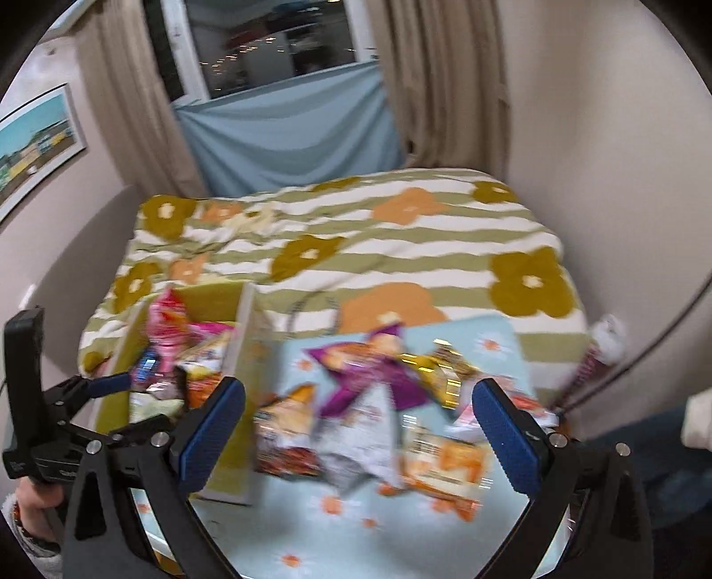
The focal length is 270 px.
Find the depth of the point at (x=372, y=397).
28 centimeters.

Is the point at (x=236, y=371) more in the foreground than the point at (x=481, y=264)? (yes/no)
Yes.

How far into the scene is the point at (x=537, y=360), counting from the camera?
54 centimeters.

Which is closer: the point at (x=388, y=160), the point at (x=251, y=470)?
The point at (x=251, y=470).

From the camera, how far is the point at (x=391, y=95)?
103 centimeters.

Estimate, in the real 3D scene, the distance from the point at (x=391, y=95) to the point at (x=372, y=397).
134 centimeters.

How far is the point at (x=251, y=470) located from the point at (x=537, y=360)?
62 centimeters.

